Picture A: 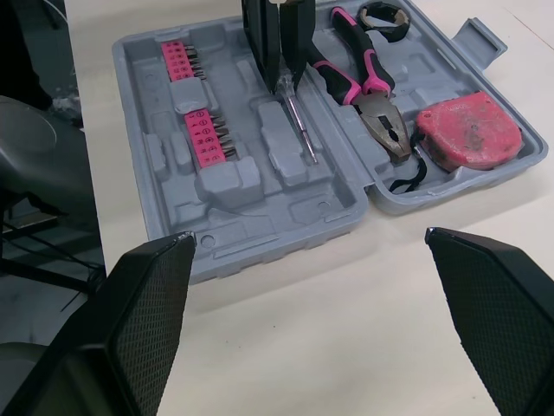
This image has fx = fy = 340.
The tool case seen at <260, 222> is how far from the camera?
Approximately 199 mm
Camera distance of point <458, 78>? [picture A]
Approximately 252 mm
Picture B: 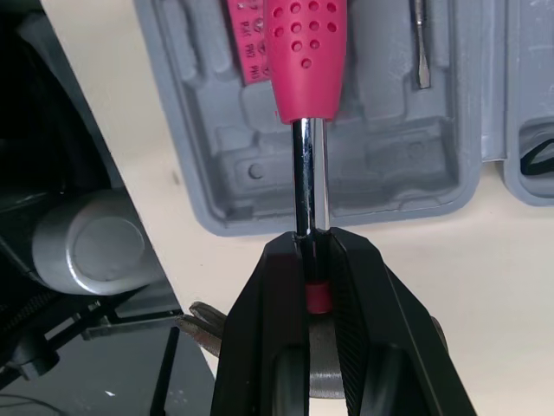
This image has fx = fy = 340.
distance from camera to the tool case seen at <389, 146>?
Approximately 141 mm
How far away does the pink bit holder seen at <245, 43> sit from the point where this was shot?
Approximately 132 mm
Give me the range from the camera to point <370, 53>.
Approximately 126 mm
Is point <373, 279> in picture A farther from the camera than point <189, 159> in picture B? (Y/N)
Y
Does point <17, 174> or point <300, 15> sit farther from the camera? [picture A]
Point <17, 174>
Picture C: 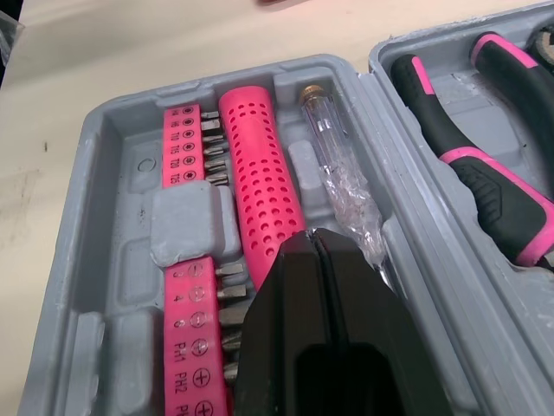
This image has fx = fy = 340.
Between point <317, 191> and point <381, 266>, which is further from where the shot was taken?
Point <317, 191>
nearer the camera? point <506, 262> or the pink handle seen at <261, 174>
Point <506, 262>
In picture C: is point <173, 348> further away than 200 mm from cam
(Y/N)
N
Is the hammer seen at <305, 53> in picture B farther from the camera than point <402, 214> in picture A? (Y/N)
N
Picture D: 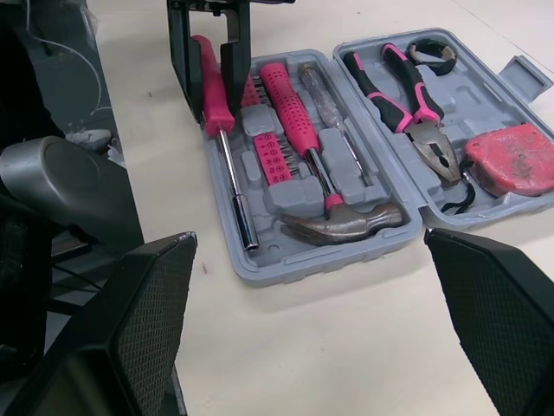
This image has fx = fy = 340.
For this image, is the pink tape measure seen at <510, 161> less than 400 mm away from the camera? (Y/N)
Y
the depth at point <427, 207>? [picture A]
Approximately 214 mm
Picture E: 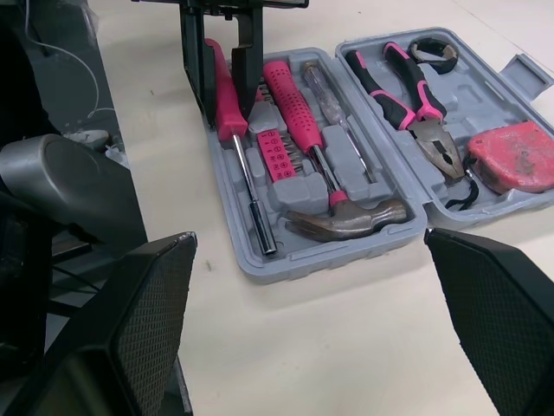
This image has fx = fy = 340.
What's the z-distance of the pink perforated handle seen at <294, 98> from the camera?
Approximately 270 mm
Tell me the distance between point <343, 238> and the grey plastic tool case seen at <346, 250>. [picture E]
Approximately 10 mm
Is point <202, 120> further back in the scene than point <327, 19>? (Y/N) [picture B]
Y
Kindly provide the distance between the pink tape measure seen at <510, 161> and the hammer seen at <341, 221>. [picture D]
Approximately 129 mm
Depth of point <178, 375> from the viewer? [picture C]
Approximately 91 mm
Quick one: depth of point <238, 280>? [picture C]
Approximately 109 mm
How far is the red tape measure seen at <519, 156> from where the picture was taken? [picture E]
Approximately 234 mm
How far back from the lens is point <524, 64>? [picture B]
Approximately 117 mm
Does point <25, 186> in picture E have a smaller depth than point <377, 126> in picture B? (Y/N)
N
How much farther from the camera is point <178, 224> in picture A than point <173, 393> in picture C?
104 mm
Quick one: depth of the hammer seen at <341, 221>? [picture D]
Approximately 212 mm
